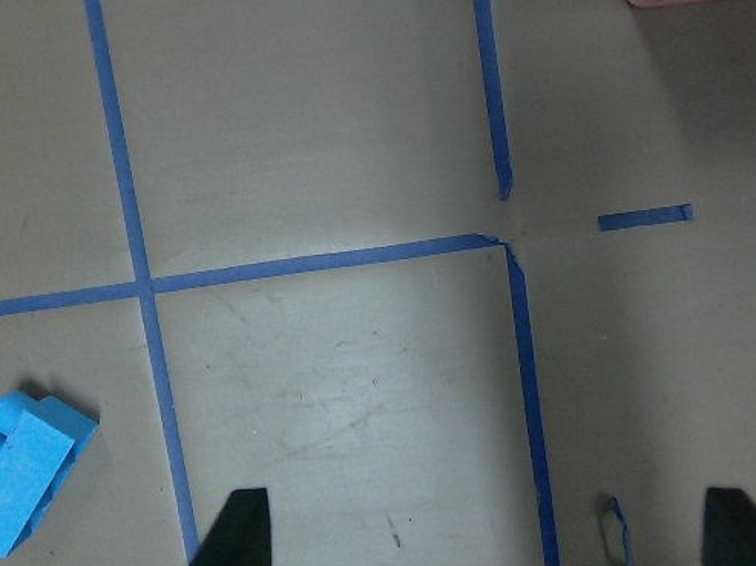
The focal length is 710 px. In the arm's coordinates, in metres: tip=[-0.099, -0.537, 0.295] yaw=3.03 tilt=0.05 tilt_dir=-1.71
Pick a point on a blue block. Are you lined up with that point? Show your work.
Blue block: at (22, 462)
Spot straight below the gripper: (459, 300)
Offset right in the image ≈ -0.277 m
Offset up in the image ≈ -0.091 m
Image right, in the arm's axes = (cos(yaw), sin(yaw)) = (cos(3.03), sin(3.03)) = (-0.994, 0.111)
Image up, in the arm's axes = (-sin(yaw), cos(yaw)) = (-0.111, -0.994)
Move = offset right × image right + offset up × image up = -0.277 × (-0.994, 0.111) + (-0.091) × (-0.111, -0.994) = (0.285, 0.060) m
New position = tip + move = (-0.099, -0.537) + (0.285, 0.060) = (0.186, -0.477) m
Length of the move = √(0.285² + 0.060²) = 0.291 m
Lined up (within 0.02 m)? 0.291 ≥ 0.02, so no
